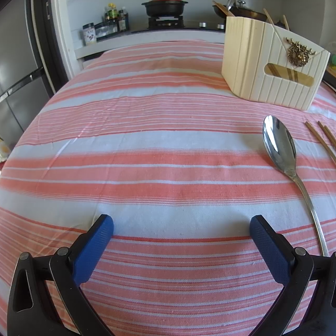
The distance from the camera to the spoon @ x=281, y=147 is 12.7 cm.
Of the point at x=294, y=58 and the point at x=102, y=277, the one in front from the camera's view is the point at x=102, y=277.
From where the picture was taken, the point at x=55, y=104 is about 24.6 cm away.
